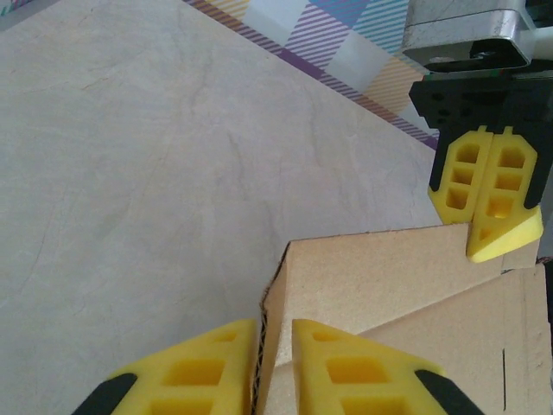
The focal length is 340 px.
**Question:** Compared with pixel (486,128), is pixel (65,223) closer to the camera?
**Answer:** no

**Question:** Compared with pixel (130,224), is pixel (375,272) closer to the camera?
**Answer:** yes

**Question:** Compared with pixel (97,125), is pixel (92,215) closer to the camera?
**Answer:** yes

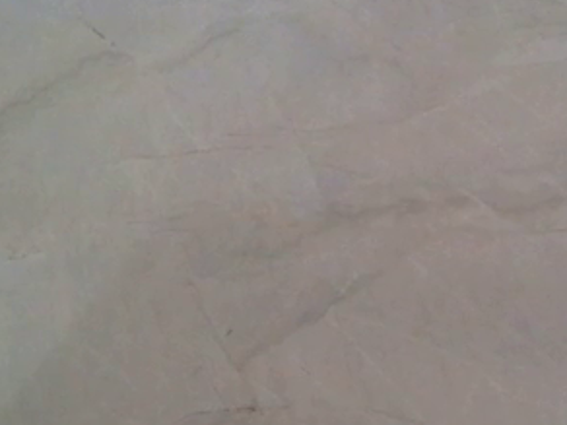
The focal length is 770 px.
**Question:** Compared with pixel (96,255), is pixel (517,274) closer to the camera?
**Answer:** yes

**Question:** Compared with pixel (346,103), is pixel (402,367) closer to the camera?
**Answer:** yes

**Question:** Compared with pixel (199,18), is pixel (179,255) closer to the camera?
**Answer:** yes

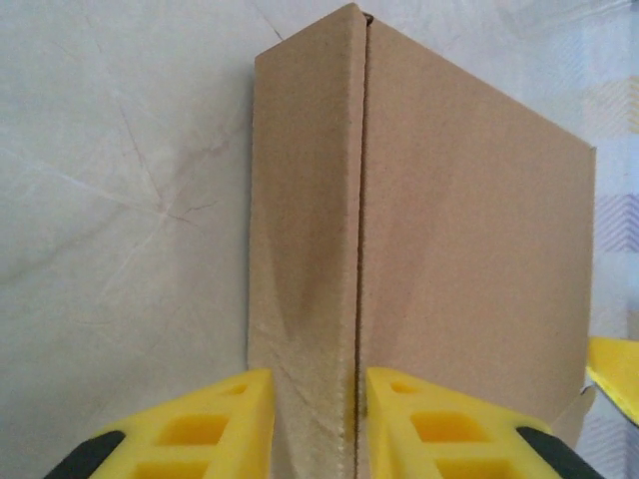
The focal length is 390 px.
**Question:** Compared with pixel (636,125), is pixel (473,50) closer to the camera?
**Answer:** yes

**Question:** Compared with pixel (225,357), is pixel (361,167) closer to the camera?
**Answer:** yes

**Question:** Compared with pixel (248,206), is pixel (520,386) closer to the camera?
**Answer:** no

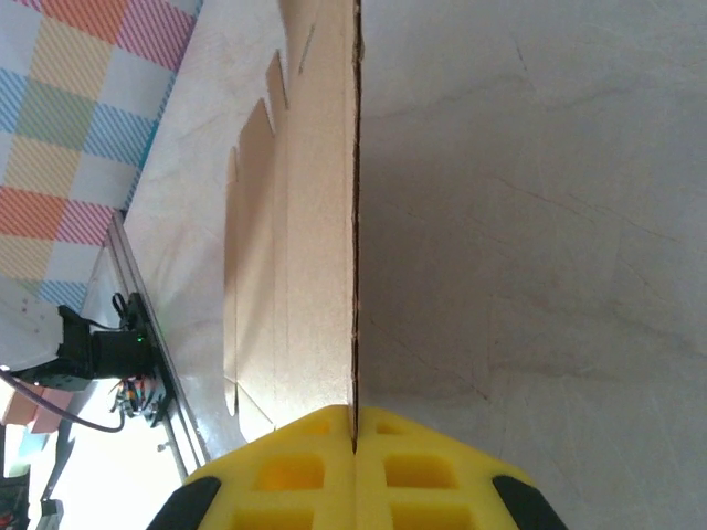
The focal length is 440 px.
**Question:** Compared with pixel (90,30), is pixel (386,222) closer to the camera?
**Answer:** yes

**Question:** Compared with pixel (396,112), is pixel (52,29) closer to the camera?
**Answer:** no

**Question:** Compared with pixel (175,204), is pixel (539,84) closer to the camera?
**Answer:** yes

